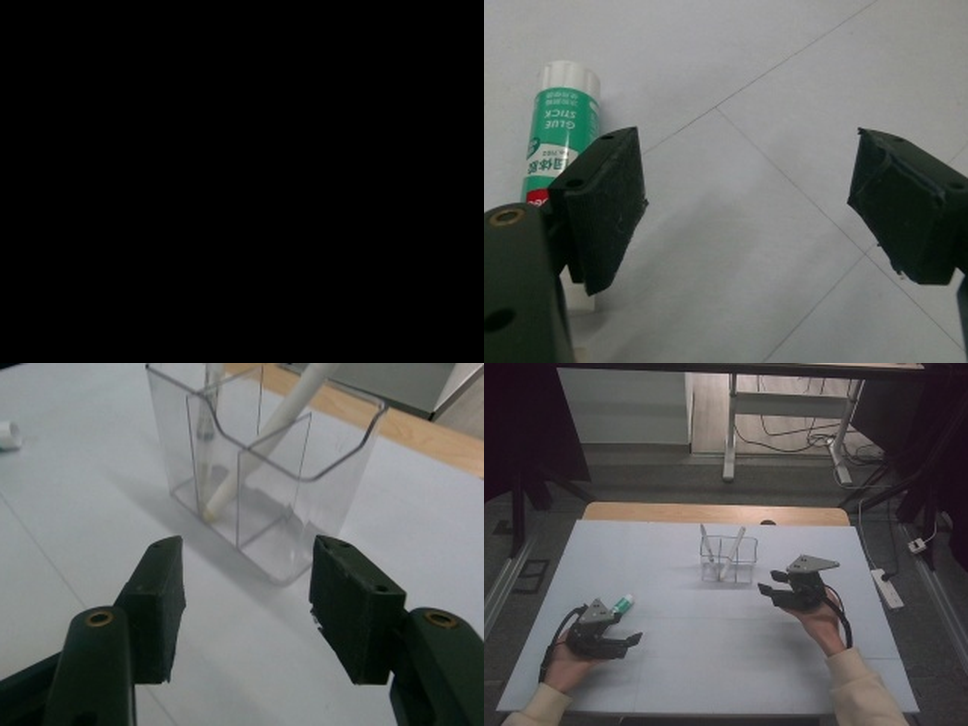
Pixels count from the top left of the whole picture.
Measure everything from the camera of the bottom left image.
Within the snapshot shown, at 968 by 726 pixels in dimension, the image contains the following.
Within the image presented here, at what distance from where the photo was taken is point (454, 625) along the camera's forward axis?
70 millimetres

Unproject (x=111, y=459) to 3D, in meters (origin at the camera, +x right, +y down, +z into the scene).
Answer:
(-0.121, -0.079, 0.294)

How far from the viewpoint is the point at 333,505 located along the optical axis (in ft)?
0.600

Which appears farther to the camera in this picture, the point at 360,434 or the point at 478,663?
the point at 360,434

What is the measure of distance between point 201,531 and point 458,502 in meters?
0.200

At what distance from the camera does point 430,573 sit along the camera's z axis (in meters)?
0.221

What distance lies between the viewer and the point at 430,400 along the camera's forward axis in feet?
4.614

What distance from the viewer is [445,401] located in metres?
1.485

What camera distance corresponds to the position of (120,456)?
0.298m

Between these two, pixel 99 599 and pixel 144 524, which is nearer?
pixel 99 599

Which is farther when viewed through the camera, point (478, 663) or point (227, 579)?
point (227, 579)

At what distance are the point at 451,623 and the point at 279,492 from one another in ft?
0.330

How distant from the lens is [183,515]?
24.9 centimetres

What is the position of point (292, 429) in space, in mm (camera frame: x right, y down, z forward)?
(30, -68, 197)

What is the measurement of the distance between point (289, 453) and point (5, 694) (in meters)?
0.192

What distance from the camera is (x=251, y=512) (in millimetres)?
186

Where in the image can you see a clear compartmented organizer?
(269, 477)

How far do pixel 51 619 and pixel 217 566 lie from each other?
0.351 ft
